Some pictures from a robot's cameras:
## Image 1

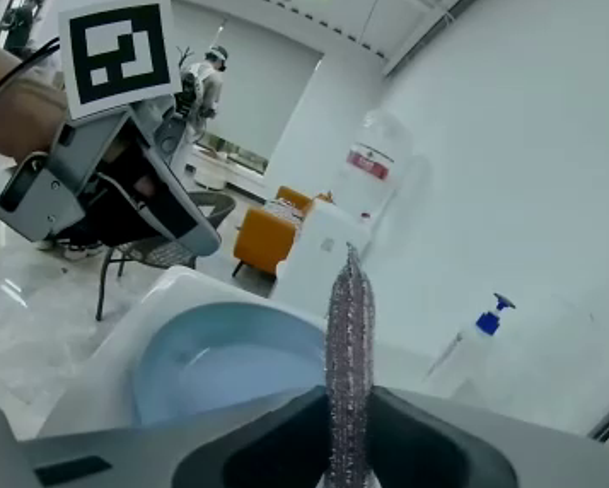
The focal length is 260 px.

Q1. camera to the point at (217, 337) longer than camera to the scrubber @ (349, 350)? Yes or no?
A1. Yes

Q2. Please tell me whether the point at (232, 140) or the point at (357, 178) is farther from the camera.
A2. point at (232, 140)

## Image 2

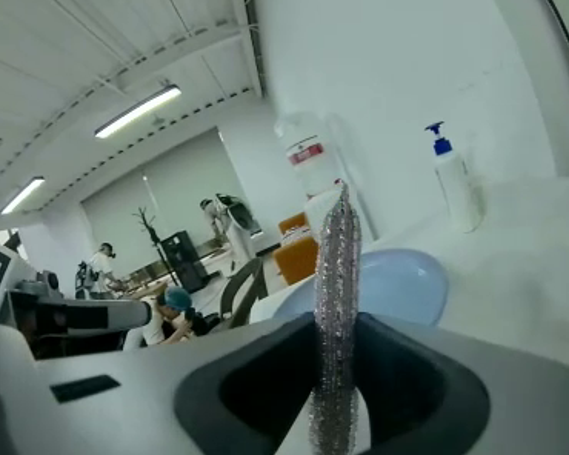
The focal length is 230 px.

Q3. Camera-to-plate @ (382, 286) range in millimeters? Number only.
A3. 329

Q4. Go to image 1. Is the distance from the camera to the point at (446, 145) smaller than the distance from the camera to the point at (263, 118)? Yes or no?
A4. Yes

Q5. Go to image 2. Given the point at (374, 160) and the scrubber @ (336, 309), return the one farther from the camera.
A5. point at (374, 160)

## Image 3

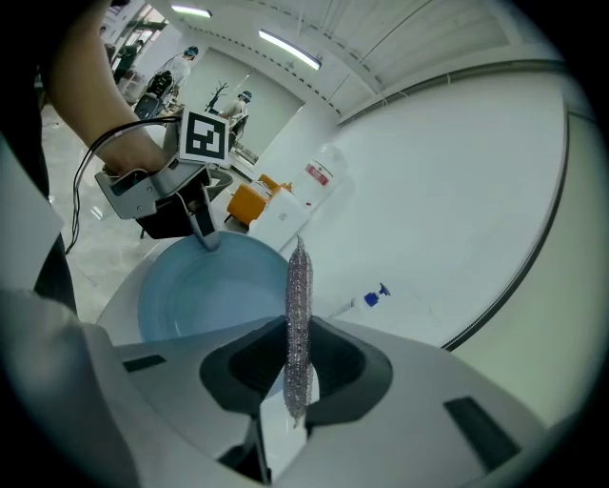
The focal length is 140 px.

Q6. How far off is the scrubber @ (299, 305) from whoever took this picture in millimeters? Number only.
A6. 99

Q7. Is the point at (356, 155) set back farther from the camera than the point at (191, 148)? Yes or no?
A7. Yes

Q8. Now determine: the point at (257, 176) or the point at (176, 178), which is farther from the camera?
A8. point at (257, 176)

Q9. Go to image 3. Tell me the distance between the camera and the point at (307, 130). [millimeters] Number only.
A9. 2942

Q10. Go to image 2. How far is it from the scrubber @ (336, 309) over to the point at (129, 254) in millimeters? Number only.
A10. 4946

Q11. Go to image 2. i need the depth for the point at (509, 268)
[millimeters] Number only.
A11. 208

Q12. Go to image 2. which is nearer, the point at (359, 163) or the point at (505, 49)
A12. point at (505, 49)

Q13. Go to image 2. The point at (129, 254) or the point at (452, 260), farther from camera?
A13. point at (129, 254)

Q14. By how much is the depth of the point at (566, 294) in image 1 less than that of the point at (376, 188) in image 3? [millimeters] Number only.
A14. 420

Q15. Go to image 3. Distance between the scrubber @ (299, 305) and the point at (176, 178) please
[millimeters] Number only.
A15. 173

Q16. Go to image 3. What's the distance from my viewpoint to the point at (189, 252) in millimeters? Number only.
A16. 180

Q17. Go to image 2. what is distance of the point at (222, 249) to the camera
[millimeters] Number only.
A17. 4113

